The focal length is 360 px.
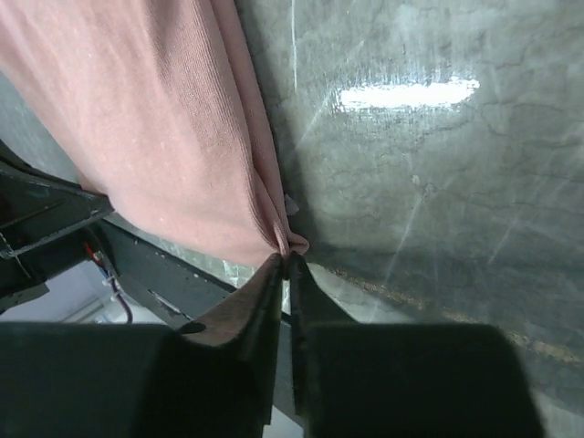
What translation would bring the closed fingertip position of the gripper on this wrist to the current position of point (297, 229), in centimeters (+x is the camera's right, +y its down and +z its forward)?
(0.4, -1.3, 0.1)

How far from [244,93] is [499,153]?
0.082m

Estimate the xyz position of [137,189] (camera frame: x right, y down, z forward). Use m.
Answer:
(-0.101, -0.017, 0.224)

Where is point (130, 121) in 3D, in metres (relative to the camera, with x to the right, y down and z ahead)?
(-0.087, -0.049, 0.184)

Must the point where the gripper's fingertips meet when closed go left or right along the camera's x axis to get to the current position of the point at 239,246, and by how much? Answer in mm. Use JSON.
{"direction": "left", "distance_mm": 24}

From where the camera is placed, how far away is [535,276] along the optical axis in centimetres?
9.0

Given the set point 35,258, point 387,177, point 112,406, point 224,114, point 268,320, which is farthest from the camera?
point 35,258

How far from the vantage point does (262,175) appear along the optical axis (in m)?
0.137

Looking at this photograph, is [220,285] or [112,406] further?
[220,285]

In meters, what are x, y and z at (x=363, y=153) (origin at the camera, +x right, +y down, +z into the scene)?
(0.019, -0.019, 0.107)

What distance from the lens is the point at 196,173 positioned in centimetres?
16.1

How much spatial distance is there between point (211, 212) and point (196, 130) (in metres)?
0.044

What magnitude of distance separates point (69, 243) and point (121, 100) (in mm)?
353

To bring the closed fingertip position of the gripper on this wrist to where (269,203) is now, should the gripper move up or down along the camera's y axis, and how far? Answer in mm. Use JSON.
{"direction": "up", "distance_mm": 24}

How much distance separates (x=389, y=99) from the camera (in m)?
0.093

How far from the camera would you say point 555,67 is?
0.218 feet

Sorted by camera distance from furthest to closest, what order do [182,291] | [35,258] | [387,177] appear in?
[35,258] → [182,291] → [387,177]

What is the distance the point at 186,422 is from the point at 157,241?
278 millimetres

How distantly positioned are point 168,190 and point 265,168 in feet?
0.274

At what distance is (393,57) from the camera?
0.086m

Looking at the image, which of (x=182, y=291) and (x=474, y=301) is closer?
(x=474, y=301)

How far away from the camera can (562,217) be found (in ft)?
0.258

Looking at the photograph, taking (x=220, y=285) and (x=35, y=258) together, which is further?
(x=35, y=258)

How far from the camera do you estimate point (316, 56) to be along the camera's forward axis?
0.101m

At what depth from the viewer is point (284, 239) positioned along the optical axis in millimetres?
144

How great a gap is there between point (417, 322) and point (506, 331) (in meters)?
0.031

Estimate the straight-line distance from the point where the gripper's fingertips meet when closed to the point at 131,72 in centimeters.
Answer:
10.8
